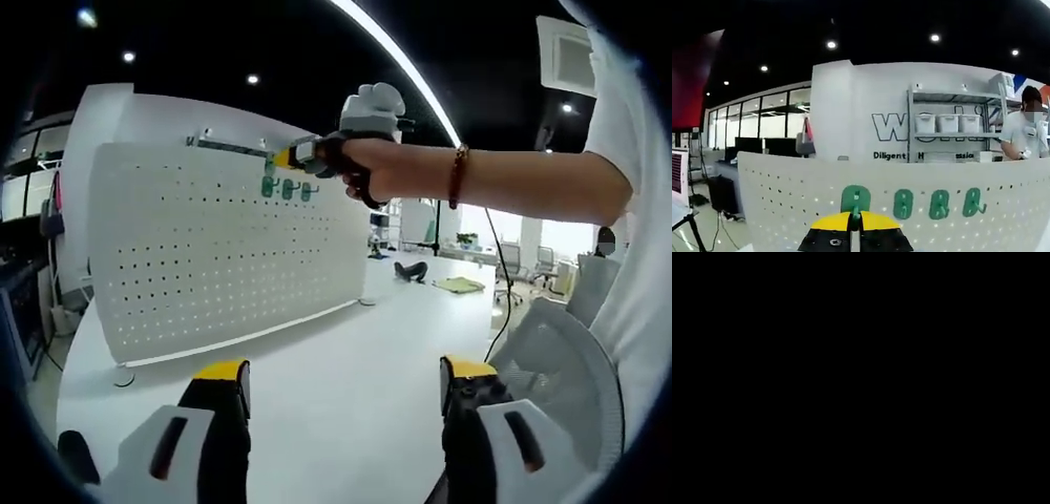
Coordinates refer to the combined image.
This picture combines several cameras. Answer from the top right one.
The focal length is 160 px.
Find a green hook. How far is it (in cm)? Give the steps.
Location: (856, 201)
Endpoints: (841, 199), (870, 199)
Span in pixels = 870 - 841 = 29 px
Physical span: about 2.4 cm
Depth = focal length * physical span / span in pixels = 160 * 2.4 / 29 = 13.2 cm
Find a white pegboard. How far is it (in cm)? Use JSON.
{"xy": [792, 193], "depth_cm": 24.2}
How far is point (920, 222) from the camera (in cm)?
18.6
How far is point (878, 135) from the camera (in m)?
2.634
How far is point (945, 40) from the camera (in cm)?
206.6
